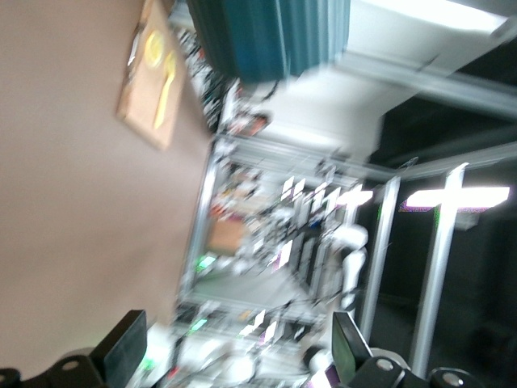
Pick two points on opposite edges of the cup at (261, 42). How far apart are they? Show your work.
Real size ≈ 6.6 cm
Endpoints: (200, 42), (347, 42)
Size in the image = 347 - 200 = 147 px
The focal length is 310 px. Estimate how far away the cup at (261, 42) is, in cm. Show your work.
Depth = focal length * real size / size in the image = 310 * 6.6 / 147 = 13.9 cm
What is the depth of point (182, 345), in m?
1.18
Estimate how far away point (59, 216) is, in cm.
43.8
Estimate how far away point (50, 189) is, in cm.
40.4
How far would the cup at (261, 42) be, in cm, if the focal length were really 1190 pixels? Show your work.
Depth = focal length * real size / size in the image = 1190 * 6.6 / 147 = 53.4 cm
